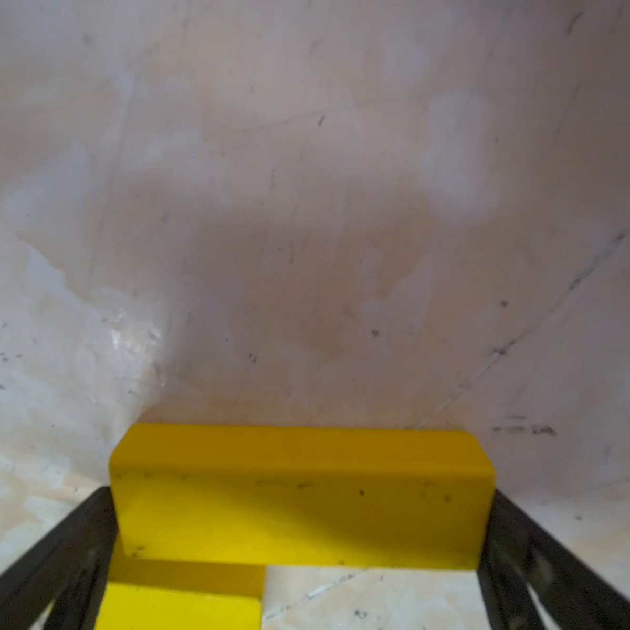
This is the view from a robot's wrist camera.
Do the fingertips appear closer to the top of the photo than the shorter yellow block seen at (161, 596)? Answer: yes
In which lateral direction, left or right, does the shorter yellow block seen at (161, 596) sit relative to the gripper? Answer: left
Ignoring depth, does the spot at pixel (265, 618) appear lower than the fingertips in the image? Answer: yes
